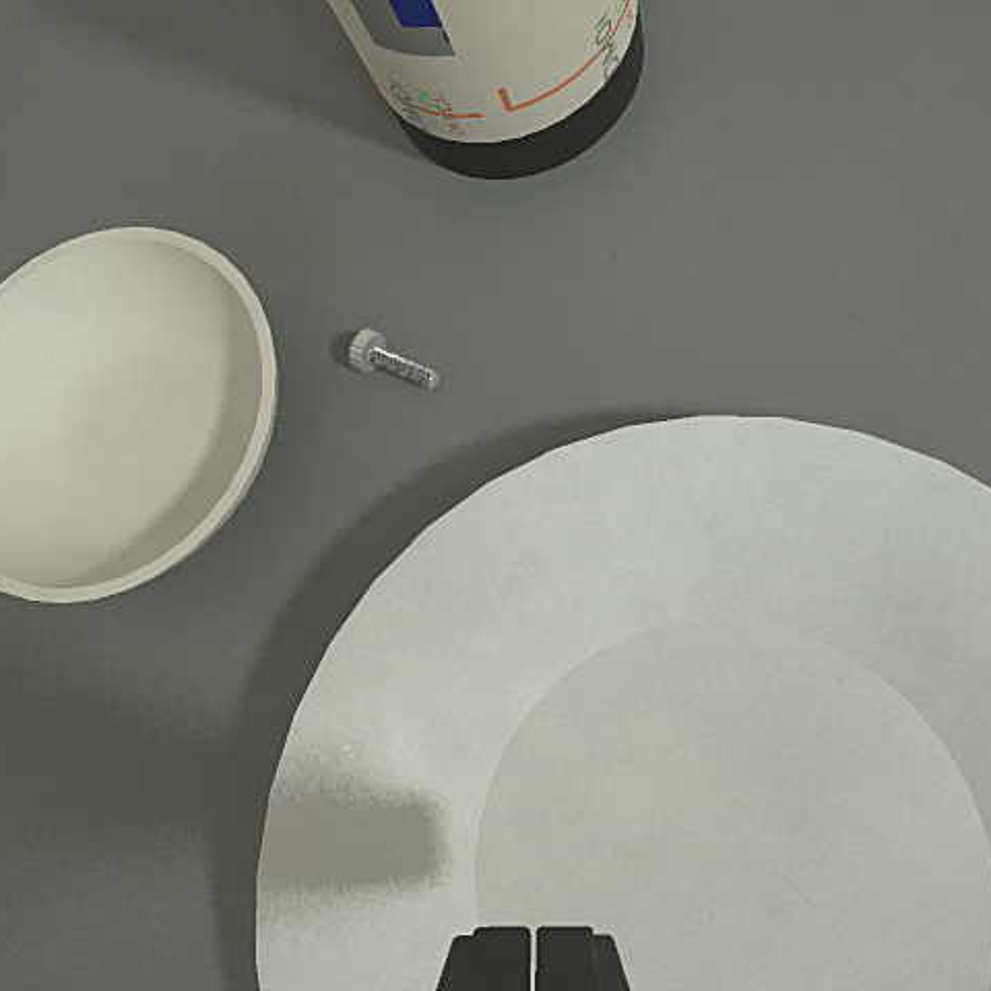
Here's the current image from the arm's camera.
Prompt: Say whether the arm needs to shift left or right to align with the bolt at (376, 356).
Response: Left

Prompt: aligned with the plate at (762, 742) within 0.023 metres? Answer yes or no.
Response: No

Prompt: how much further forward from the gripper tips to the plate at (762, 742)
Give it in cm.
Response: 4.2 centimetres

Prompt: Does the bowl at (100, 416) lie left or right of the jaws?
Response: Left

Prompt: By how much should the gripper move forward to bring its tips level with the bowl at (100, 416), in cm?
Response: 9.7 centimetres

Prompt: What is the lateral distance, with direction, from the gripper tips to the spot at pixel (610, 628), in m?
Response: Right 0.015 metres

